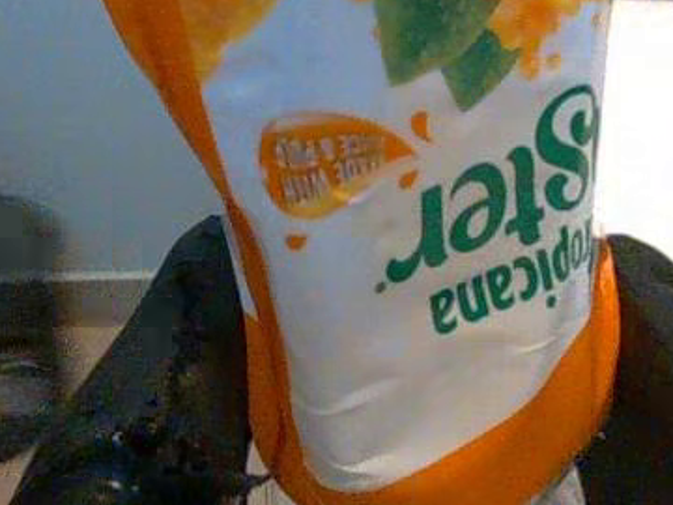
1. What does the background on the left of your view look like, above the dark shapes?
It is a plain, bluish-grey wall with a darker strip along its bottom edge.
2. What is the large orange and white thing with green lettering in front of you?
It is a pouch or packet of Tropicana drink product, with fruit and leaves pictured on it.
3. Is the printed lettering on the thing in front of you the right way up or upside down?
The lettering is upside down.
4. Please report the distance between the lens and the orange-and-white juice label at (389,131). Give it in inches. A rough figure will do. Answer in JSON.
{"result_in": 2}
